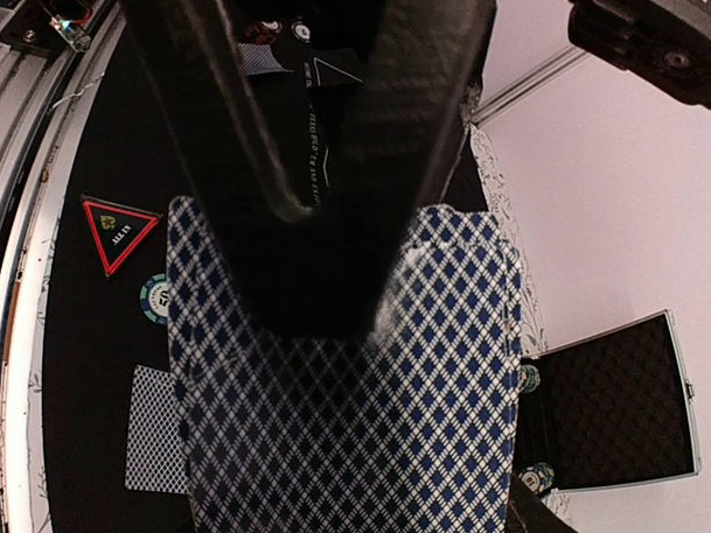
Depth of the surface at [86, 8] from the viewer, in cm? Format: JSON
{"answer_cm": 28}

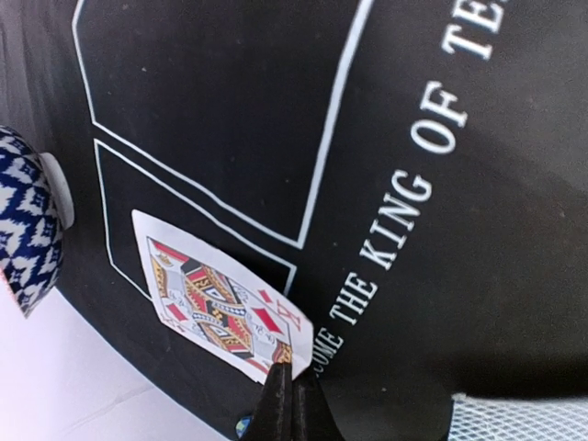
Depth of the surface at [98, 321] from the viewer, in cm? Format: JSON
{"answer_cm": 19}

